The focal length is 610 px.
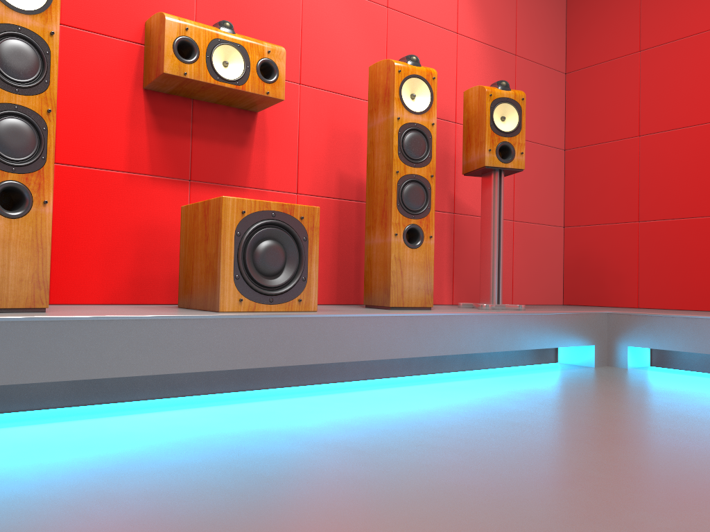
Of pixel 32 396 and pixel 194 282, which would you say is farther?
pixel 194 282

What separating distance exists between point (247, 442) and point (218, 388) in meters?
0.62

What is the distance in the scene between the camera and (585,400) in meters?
1.92

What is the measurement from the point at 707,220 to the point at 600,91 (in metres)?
1.05

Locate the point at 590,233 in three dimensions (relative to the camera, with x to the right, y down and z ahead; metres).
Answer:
(1.46, -0.20, 3.80)

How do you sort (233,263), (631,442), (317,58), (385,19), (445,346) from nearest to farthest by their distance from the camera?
(631,442) → (233,263) → (445,346) → (317,58) → (385,19)

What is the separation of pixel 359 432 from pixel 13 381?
2.61 ft

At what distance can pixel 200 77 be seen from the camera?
2.26m

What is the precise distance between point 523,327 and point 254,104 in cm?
143

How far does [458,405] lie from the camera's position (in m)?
1.79

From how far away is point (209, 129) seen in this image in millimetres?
2522

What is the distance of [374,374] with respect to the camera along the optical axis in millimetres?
2269

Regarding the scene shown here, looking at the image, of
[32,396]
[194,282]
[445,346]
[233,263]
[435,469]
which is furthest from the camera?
[445,346]

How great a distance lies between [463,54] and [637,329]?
68.7 inches

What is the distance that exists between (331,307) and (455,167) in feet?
4.08

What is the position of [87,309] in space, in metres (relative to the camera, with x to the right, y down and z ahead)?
(-0.81, 0.13, 1.86)

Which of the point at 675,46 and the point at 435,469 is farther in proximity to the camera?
the point at 675,46

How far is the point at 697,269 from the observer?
3284 millimetres

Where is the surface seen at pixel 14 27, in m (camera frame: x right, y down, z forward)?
(-0.90, -0.63, 1.61)

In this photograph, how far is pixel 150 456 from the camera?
119 centimetres

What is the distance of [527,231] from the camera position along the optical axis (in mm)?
3735

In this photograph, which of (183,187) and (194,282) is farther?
(183,187)

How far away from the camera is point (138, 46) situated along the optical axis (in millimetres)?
2354
